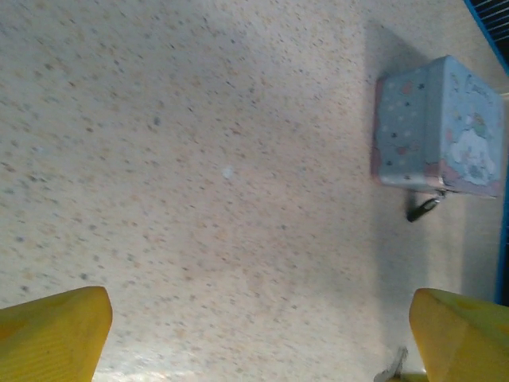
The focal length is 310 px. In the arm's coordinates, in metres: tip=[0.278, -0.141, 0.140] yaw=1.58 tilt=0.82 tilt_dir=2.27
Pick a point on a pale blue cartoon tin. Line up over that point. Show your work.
Pale blue cartoon tin: at (439, 137)
Where the gripper would land: (129, 246)
Error right in the image ≈ 0.258 m
Error up in the image ≈ 0.088 m
Image right, in the arm's axes = (cos(yaw), sin(yaw)) = (cos(1.58), sin(1.58)) = (-0.009, 1.000)
Image up, in the arm's axes = (-sin(yaw), cos(yaw)) = (-1.000, -0.009)
Move = error right × image right + error up × image up = 0.258 × (-0.009, 1.000) + 0.088 × (-1.000, -0.009) = (-0.090, 0.257) m
Goal = tip + move = (0.278, -0.141) + (-0.090, 0.257) = (0.188, 0.116) m
Distance to move = √((-0.090)² + 0.257²) = 0.272 m
Lined up to begin with (within 0.02 m)? 0.272 ≥ 0.02, so no
